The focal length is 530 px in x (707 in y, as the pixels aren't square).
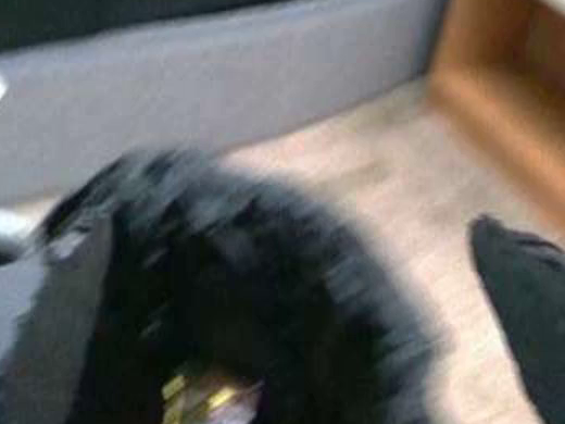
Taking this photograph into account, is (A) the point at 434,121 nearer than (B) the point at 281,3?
No

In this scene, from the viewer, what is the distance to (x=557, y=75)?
120.2cm

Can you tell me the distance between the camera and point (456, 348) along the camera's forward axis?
83.4 cm

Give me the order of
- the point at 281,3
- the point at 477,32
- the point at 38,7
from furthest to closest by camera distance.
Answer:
the point at 477,32 → the point at 281,3 → the point at 38,7

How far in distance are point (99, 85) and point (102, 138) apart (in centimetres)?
6.8

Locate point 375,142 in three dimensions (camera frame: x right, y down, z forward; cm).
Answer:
(19.4, -10.9, 113.6)

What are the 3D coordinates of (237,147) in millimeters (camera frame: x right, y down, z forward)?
(-84, -90, 986)

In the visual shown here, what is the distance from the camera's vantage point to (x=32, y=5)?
0.668 meters

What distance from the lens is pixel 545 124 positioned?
1120 millimetres

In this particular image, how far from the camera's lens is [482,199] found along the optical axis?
1.040 meters

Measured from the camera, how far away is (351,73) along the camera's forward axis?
1.091 meters

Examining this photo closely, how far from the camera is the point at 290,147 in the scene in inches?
43.73

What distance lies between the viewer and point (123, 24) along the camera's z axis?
2.530 ft

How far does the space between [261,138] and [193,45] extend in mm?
222

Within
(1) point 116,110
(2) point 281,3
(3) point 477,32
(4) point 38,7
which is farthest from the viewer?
(3) point 477,32

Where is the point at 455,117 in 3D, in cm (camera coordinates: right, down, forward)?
(37.3, -15.2, 117.5)

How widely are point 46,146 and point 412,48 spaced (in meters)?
0.775

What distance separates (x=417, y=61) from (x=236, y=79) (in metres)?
0.486

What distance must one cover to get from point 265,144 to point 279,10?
0.632 feet

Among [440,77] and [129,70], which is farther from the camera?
[440,77]

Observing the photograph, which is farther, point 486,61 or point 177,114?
point 486,61

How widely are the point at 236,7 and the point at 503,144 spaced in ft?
1.878

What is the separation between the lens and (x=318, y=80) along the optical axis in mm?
1047
